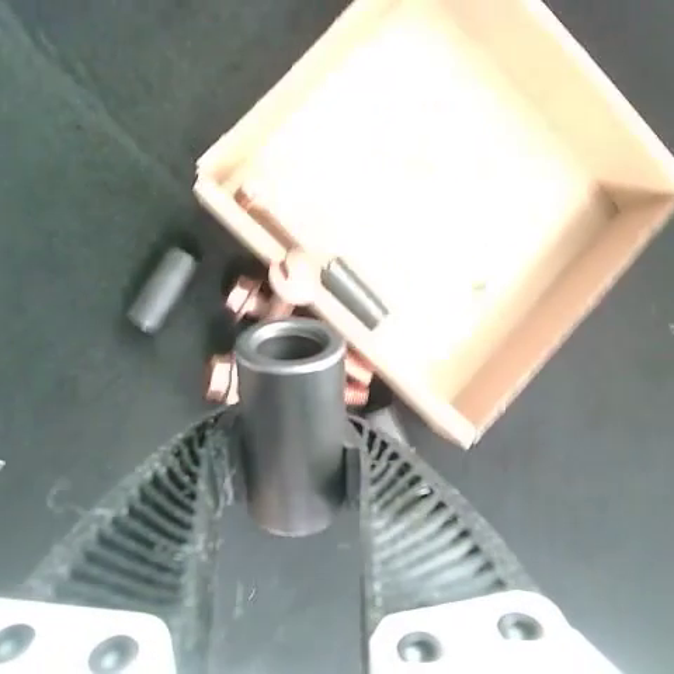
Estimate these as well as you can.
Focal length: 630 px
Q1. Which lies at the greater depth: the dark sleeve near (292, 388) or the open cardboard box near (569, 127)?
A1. open cardboard box

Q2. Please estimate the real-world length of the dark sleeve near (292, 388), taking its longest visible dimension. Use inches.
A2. 1.7

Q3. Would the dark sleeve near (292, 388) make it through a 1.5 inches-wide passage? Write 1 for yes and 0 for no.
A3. 1

